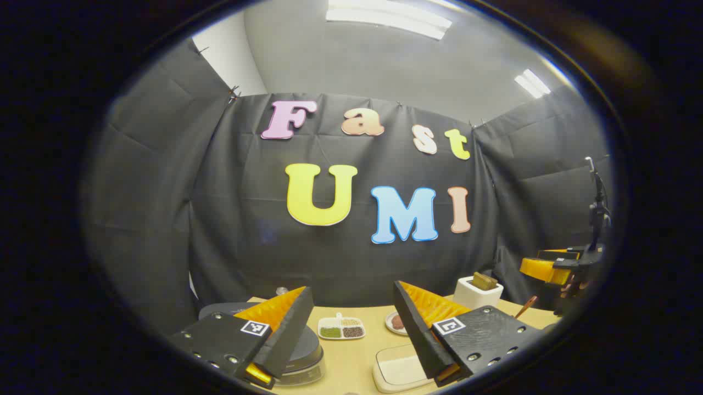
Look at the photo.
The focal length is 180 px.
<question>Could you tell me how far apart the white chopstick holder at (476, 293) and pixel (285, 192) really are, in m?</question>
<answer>0.968 m or so.</answer>
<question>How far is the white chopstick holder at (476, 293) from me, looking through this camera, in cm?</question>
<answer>The depth is 43.0 cm.</answer>
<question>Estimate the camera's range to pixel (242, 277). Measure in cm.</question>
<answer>65.6 cm or so.</answer>
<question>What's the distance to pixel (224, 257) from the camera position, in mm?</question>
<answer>Pixel (224, 257) sits about 649 mm away.</answer>
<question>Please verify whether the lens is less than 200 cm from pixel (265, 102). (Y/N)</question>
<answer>Y</answer>
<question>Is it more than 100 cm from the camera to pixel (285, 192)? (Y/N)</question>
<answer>N</answer>
